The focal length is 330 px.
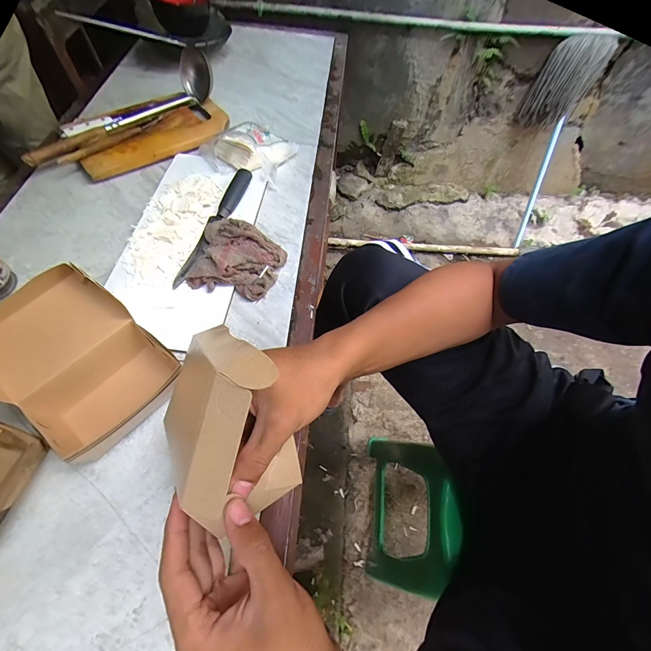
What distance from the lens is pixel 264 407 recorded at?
0.24 metres

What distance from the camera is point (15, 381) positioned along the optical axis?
35.6 centimetres

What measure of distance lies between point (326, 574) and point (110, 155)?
100.8cm

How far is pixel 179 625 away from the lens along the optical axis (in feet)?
0.66

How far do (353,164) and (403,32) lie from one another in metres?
0.52

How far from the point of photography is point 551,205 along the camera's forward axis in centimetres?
145.1

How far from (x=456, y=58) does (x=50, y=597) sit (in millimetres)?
1473

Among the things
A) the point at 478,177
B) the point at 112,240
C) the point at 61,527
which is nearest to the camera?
the point at 61,527

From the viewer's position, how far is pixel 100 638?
312 millimetres

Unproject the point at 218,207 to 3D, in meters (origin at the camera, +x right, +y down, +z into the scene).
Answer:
(-0.177, -0.194, 0.553)

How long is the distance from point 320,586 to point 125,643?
0.61m

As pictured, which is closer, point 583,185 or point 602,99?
point 602,99

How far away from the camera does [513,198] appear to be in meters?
1.49

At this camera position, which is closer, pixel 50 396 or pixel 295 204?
pixel 50 396

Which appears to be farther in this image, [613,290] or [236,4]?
[236,4]

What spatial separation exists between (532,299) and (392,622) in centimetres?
89.6

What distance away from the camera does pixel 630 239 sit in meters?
0.25

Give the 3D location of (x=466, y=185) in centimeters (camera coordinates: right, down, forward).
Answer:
(61.5, -61.2, 146.1)

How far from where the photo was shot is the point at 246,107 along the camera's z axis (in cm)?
72.3

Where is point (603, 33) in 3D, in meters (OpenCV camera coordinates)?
(0.731, -0.769, 0.881)

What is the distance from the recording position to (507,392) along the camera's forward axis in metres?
0.43

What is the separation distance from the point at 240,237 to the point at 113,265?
198mm

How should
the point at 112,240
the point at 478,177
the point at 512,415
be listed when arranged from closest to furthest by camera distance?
the point at 512,415 < the point at 112,240 < the point at 478,177
